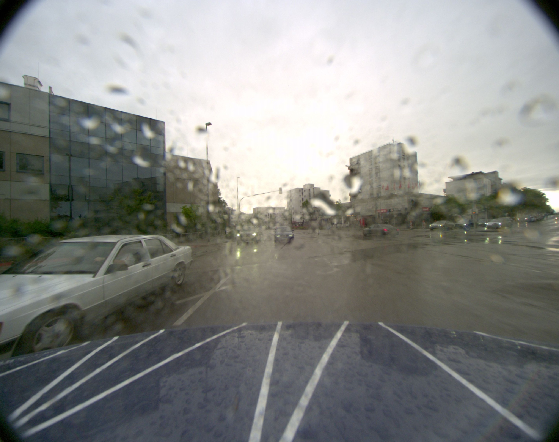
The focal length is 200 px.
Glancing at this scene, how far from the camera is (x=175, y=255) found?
499 centimetres

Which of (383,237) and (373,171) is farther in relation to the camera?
(373,171)

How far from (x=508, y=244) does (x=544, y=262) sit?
28.0 ft

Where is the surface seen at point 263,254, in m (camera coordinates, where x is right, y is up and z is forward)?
(-0.99, -1.74, 11.01)

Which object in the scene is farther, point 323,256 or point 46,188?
point 46,188

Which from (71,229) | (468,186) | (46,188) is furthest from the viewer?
(468,186)

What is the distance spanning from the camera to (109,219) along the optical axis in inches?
870

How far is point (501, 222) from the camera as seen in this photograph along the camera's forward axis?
30589 millimetres

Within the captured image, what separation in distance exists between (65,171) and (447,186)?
4008 inches

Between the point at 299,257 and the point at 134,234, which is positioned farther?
the point at 134,234

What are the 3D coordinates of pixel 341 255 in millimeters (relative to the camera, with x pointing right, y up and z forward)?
(3195, -1715, 10306)

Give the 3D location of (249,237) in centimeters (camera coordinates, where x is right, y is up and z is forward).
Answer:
(-285, -126, 1782)

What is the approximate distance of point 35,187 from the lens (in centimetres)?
1899

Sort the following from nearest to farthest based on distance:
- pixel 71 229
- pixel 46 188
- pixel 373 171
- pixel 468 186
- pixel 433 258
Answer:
pixel 433 258 < pixel 71 229 < pixel 46 188 < pixel 373 171 < pixel 468 186

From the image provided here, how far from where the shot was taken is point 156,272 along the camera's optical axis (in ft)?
13.4

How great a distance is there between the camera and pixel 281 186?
1082 inches

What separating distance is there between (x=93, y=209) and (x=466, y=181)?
100m

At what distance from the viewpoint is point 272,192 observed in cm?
2786

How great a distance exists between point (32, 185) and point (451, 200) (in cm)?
6640

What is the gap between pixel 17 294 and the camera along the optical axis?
2.53 meters

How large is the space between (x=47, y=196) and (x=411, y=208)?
57.7 metres

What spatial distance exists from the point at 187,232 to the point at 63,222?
10814 millimetres

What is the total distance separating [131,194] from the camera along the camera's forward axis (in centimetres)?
2312
